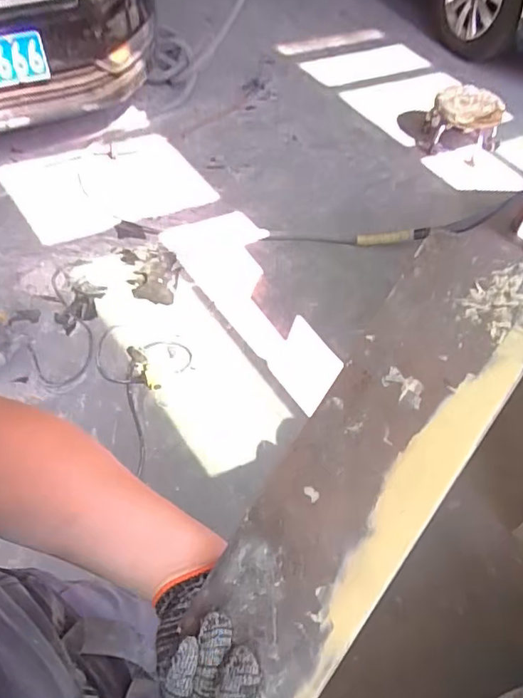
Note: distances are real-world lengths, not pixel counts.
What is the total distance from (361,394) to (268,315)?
1.387 metres

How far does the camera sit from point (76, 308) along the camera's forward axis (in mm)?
1772

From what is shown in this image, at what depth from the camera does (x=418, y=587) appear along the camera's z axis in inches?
44.64

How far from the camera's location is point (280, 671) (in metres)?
0.260

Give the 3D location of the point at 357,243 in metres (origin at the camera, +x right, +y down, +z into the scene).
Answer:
(0.341, -0.332, 1.925)

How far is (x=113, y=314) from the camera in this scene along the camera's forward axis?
1729 mm

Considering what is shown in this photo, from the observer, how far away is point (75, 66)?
2.256 meters

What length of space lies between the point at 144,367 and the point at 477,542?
3.389 feet

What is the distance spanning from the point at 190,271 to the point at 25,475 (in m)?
1.592

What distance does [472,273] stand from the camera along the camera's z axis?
1.058 ft

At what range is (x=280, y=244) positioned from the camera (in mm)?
1941

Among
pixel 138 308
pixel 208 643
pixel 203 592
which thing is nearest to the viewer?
pixel 208 643

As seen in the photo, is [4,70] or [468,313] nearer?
[468,313]

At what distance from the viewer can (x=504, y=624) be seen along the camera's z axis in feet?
3.501

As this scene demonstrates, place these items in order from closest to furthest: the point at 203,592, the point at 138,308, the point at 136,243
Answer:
the point at 203,592 → the point at 138,308 → the point at 136,243

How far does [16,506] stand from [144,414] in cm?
115.2

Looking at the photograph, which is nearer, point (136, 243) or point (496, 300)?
point (496, 300)

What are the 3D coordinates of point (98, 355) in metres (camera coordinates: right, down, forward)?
(-0.483, 0.044, 1.567)

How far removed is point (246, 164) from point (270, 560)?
2083 millimetres

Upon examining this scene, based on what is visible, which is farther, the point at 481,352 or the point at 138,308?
the point at 138,308

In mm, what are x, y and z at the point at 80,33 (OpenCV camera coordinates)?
(-667, -1112, 2227)

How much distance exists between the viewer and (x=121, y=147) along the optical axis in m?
2.308

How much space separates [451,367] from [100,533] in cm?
24.3
